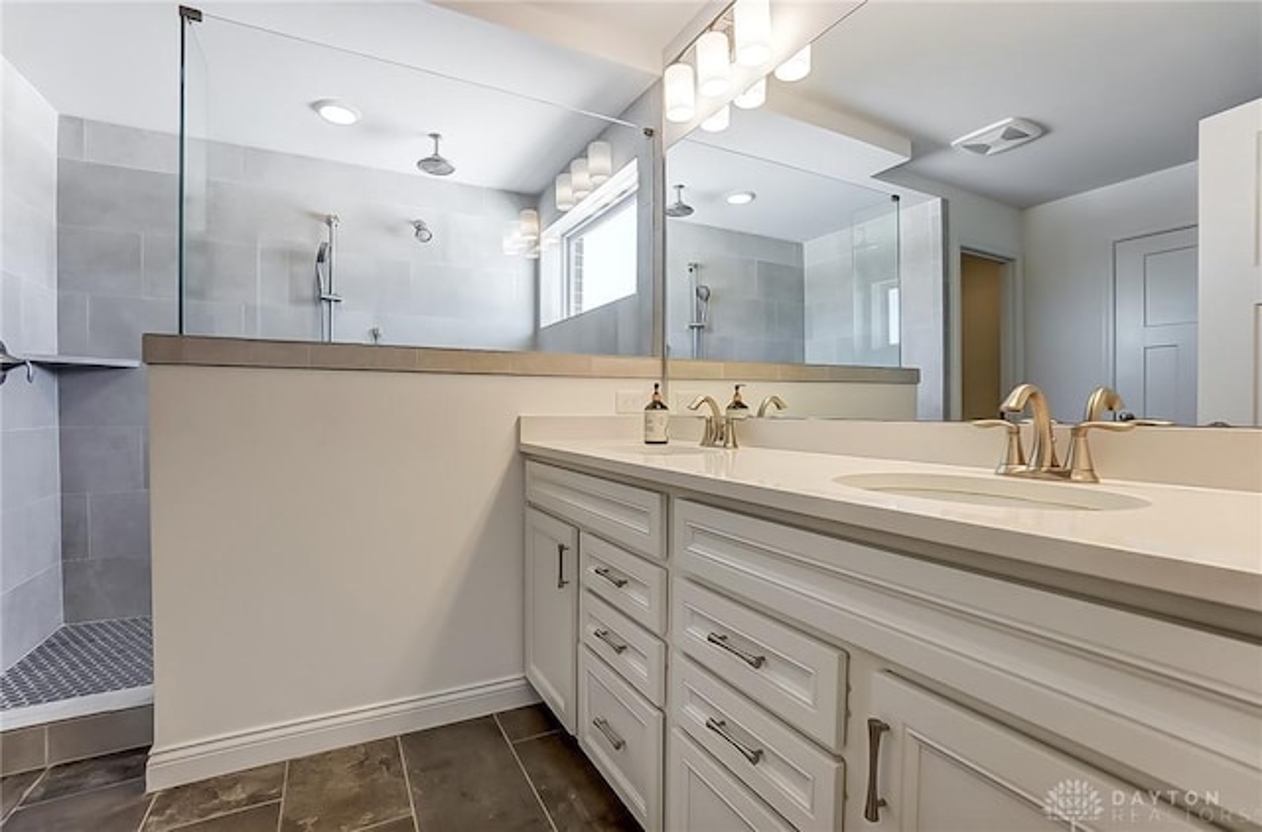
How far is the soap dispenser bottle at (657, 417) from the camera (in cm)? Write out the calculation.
Edge pixels: (656, 382), (656, 444)
Real span ≈ 20.0 cm
Span in the image = 444 - 382 = 62 px
Focal length ≈ 590 px
Distance = focal length · real span / span in the image = 590 · 20.0 / 62 = 190.3 cm
